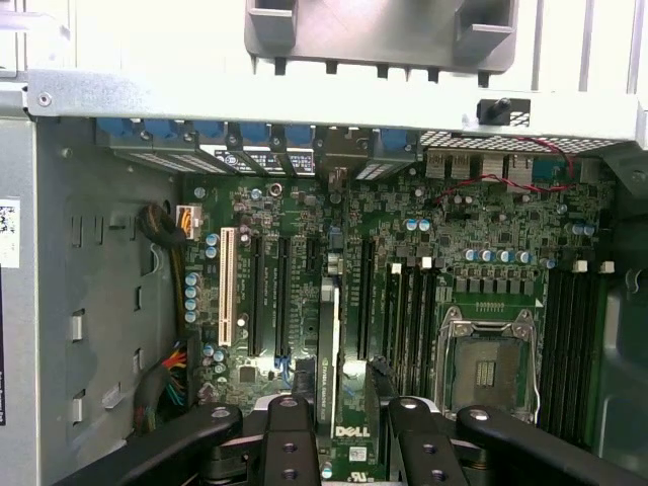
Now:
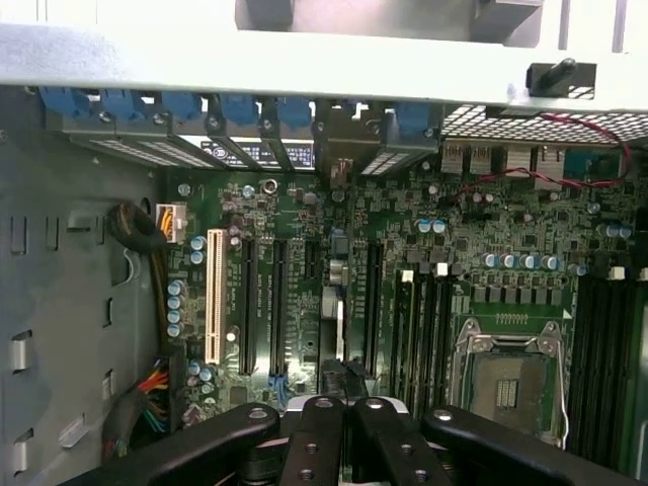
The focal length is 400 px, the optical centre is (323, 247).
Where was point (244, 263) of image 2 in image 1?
[253, 258]
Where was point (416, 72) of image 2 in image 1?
[392, 106]
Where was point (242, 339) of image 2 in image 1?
[251, 325]
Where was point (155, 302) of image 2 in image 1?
[174, 291]
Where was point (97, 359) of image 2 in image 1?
[130, 338]
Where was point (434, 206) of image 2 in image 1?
[420, 207]
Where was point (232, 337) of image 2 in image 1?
[242, 323]
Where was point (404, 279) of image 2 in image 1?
[393, 272]
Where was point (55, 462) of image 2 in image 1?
[100, 419]
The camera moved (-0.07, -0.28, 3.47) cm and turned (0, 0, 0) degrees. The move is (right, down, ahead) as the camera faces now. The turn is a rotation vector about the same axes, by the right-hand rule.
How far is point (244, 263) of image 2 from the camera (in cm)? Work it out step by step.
Same point in image 1: (253, 258)
Lens distortion: small
Corrected for the turn = (253, 258) rotated by (0, 0, 0) degrees = (253, 258)
Disparity in x = 253 − 244 = 9 px, too small to triangulate
Depth ≈ 25.9 cm
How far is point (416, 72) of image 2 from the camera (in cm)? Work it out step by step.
Same point in image 1: (392, 106)
Lens distortion: small
Corrected for the turn = (392, 106) rotated by (0, 0, 0) degrees = (392, 106)
Disparity in y = 106 − 72 = 34 px
Pixels from centre = 106 − 247 = -141 px
Depth = (focal length × move down − pixels from centre × move ahead) / disparity = (400 × (-0.28) − (-141) × 3.47) / 34 = (-112 − (-489.27)) / 34 = 377.27 / 34 = 11.1 cm
